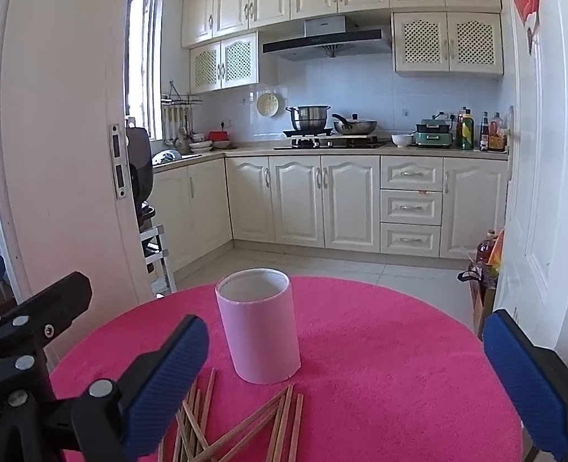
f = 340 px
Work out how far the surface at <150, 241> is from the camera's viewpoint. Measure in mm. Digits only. 1218
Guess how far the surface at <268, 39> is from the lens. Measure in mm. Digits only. 2554
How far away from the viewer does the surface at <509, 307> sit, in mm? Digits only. 810
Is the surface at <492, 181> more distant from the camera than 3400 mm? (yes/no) no
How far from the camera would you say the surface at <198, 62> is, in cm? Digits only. 286.4
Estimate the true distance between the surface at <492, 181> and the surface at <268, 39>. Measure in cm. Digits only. 208.0
